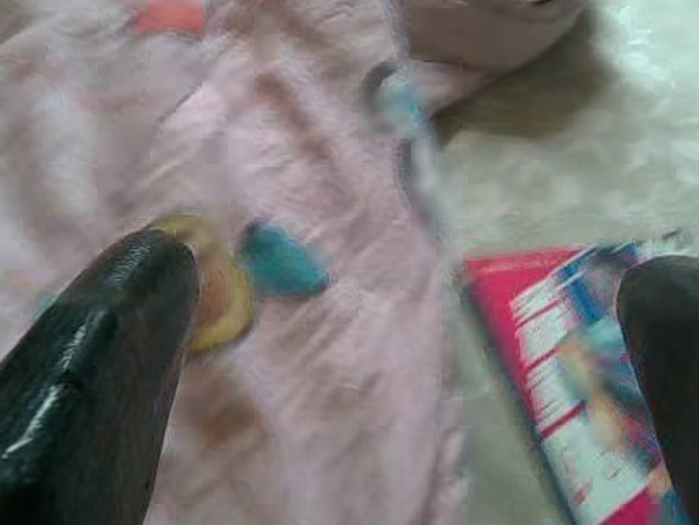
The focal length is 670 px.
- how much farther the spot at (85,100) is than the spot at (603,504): 7.9 cm.
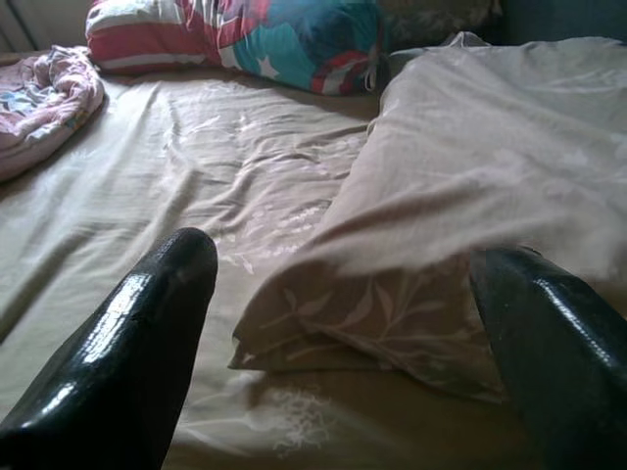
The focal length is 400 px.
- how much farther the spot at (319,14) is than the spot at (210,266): 61.9 cm.
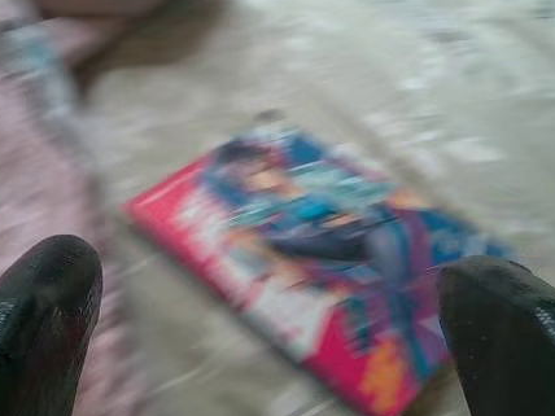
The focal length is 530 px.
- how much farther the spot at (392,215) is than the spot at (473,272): 25.8 cm.
